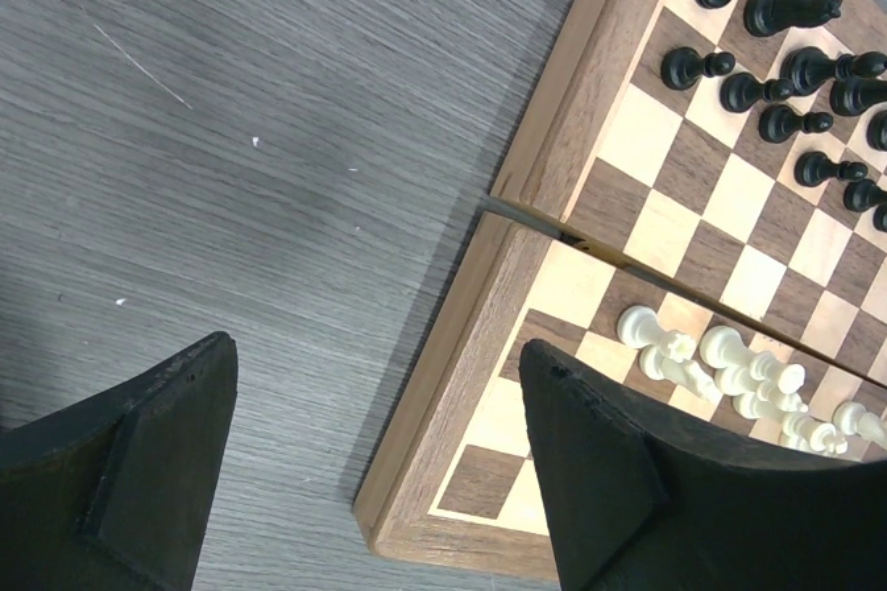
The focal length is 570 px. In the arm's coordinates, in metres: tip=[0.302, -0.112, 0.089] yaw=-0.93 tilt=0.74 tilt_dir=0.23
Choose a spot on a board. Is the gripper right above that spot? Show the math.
Board: pixel (651, 169)
Going straight down, the gripper lands at: (312, 287)
Error right in the image ≈ 0.129 m
Error up in the image ≈ 0.045 m
Image right, in the arm's axes = (cos(yaw), sin(yaw)) = (cos(-0.93), sin(-0.93)) = (0.598, -0.802)
Image up, in the arm's axes = (-sin(yaw), cos(yaw)) = (0.802, 0.598)
Move = error right × image right + error up × image up = 0.129 × (0.598, -0.802) + 0.045 × (0.802, 0.598) = (0.113, -0.077) m
Target = tip + move = (0.302, -0.112) + (0.113, -0.077) = (0.415, -0.189) m
Distance to move = √(0.113² + (-0.077)²) = 0.137 m
Lined up (within 0.02 m)? 0.137 ≥ 0.02, so no
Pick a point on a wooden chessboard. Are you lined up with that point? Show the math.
Wooden chessboard: pixel (450, 511)
Going straight down, the gripper lands at: (312, 287)
Error right in the image ≈ 0.050 m
Error up in the image ≈ -0.092 m
Image right, in the arm's axes = (cos(yaw), sin(yaw)) = (cos(-0.93), sin(-0.93)) = (0.598, -0.802)
Image up, in the arm's axes = (-sin(yaw), cos(yaw)) = (0.802, 0.598)
Move = error right × image right + error up × image up = 0.050 × (0.598, -0.802) + (-0.092) × (0.802, 0.598) = (-0.044, -0.095) m
Target = tip + move = (0.302, -0.112) + (-0.044, -0.095) = (0.258, -0.207) m
Distance to move = √((-0.044)² + (-0.095)²) = 0.105 m
Lined up (within 0.02 m)? 0.105 ≥ 0.02, so no
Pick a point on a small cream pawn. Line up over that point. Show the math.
Small cream pawn: pixel (639, 330)
Going straight down, the gripper lands at: (312, 287)
Error right in the image ≈ 0.125 m
Error up in the image ≈ -0.020 m
Image right, in the arm's axes = (cos(yaw), sin(yaw)) = (cos(-0.93), sin(-0.93)) = (0.598, -0.802)
Image up, in the arm's axes = (-sin(yaw), cos(yaw)) = (0.802, 0.598)
Move = error right × image right + error up × image up = 0.125 × (0.598, -0.802) + (-0.020) × (0.802, 0.598) = (0.059, -0.112) m
Target = tip + move = (0.302, -0.112) + (0.059, -0.112) = (0.361, -0.224) m
Distance to move = √(0.059² + (-0.112)²) = 0.127 m
Lined up before the move (within 0.02 m)? 0.127 ≥ 0.02, so no
